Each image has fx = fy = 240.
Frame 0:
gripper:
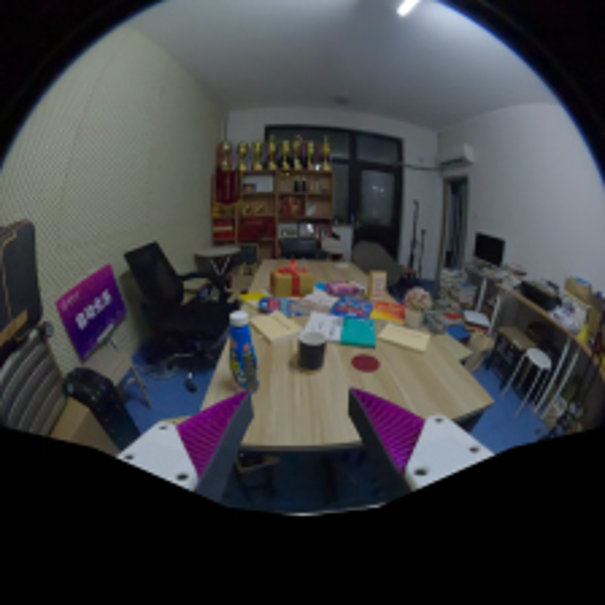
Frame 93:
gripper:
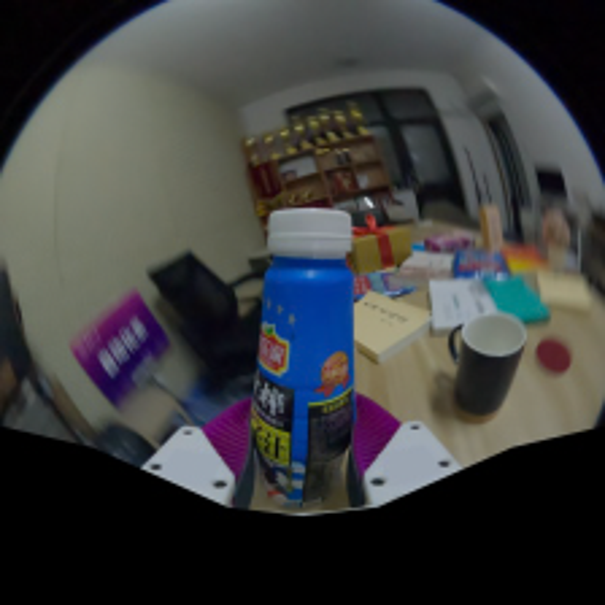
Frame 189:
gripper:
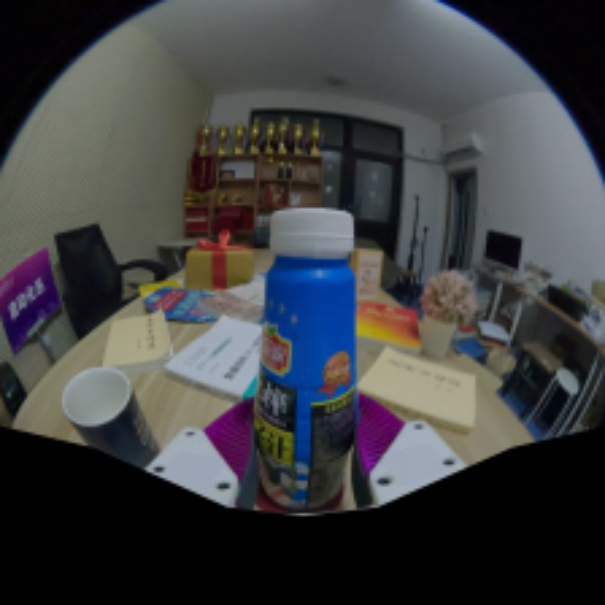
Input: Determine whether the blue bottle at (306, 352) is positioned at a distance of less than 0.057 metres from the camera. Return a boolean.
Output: False
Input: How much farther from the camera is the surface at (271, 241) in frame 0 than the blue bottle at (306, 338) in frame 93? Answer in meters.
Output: 3.49
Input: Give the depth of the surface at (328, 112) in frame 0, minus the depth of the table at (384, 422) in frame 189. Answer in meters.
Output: 2.79
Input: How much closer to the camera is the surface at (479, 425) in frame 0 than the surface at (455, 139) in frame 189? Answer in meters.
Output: 1.08
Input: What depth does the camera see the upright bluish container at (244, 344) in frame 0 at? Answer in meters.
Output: 0.53
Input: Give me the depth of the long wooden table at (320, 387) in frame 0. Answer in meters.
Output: 0.60
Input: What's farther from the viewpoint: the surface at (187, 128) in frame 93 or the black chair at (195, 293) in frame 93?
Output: surface at (187, 128) in frame 93
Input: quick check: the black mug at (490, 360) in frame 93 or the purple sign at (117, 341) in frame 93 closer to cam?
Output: black mug
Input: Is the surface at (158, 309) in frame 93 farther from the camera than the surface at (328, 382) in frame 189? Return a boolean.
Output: True
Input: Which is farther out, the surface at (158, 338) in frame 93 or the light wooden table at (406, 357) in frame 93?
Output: surface at (158, 338) in frame 93
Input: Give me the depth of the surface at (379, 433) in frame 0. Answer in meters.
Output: 0.09
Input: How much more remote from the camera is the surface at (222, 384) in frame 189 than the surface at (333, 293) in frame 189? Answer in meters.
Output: 0.21
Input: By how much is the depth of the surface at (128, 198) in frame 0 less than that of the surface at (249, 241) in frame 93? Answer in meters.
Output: 1.44
